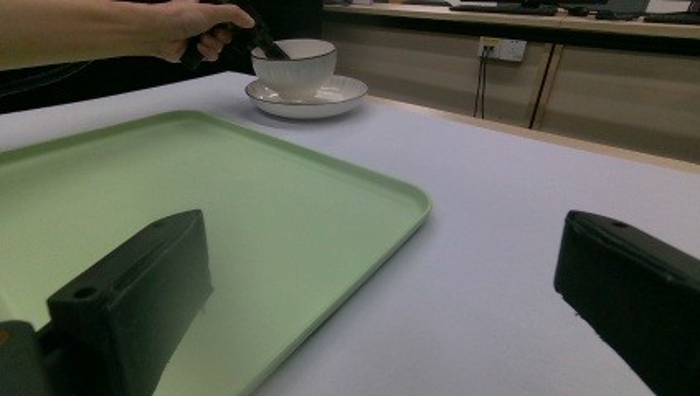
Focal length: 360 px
Prompt: Could you tell me how far apart the surface at [165, 131] and the bowl at [297, 70] really are? Answer in meters.
Response: Approximately 0.183 m.

Prompt: Looking at this photo, what's the depth of the bowl at [297, 70]? Answer in meters.
Response: Approximately 0.471 m.

Prompt: From the camera's point of view, is the surface at [605, 119] or the surface at [93, 40] farther away?
Response: The surface at [605, 119].

Prompt: From where this photo was taken, how far away is the surface at [433, 103]? Answer in meters.
Response: Approximately 1.657 m.

Prompt: In this image, which is closer: the surface at [245, 367] or the surface at [520, 84]?
Response: The surface at [245, 367].

Prompt: what's the real distance the surface at [245, 367] to the surface at [256, 355]
Answer in meters.
Response: Approximately 0.008 m.

Prompt: Is the separation between the surface at [256, 355] and the camera under 0.25 m?
Response: Yep.

